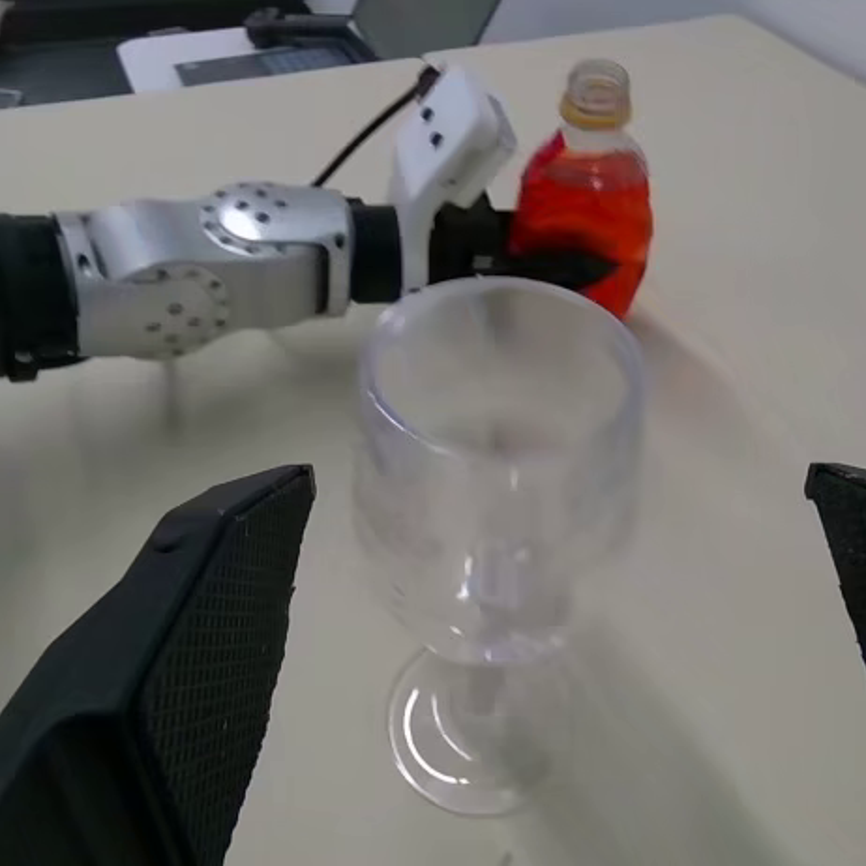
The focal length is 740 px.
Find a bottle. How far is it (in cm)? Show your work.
Location: (583, 186)
Edges: (525, 169), (648, 196)
Size in the image = √((648 - 525)² + (196 - 169)²) = 126 px
Actual size ≈ 6.5 cm
Distance from the camera = focal length × actual size / size in the image = 740 × 6.5 / 126 = 38.2 cm
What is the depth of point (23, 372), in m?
0.307
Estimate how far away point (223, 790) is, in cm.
7.1
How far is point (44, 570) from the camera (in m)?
0.311
